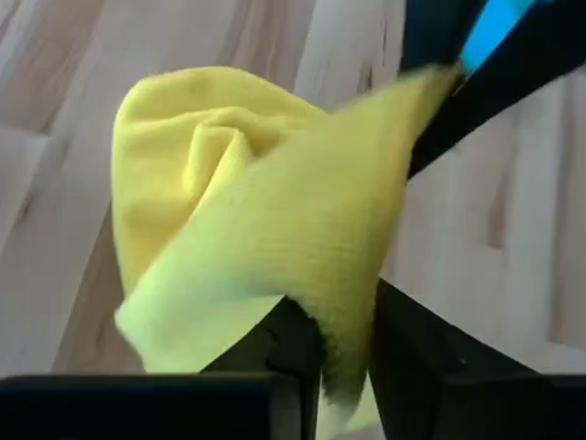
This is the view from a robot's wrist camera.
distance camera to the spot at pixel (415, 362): 0.065 metres.
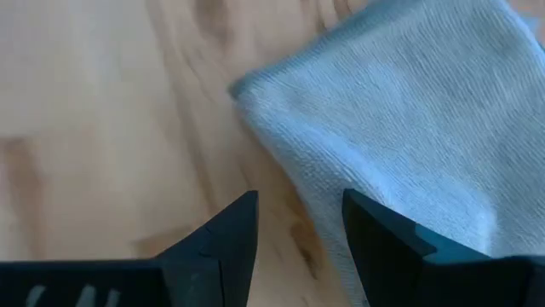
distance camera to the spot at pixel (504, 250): 0.143 metres.
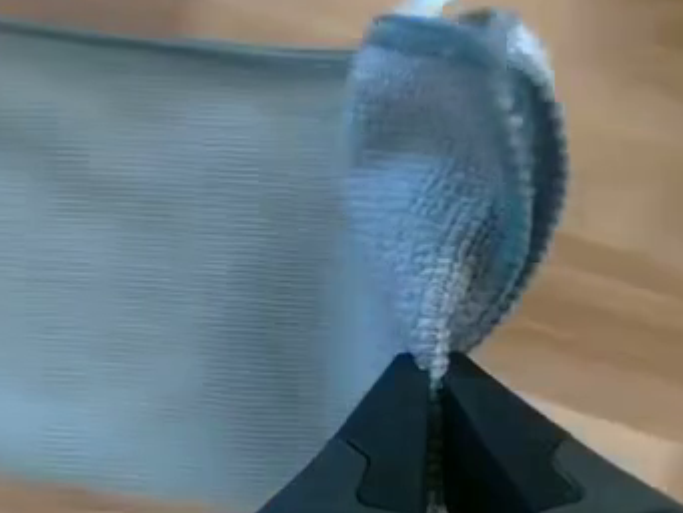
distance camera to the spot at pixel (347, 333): 0.210 metres.
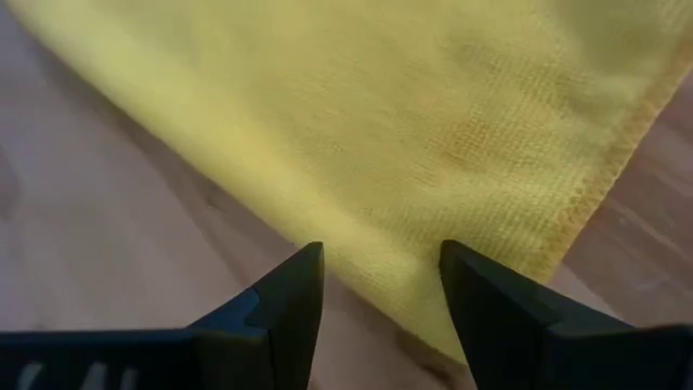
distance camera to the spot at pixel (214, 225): 0.153 metres.
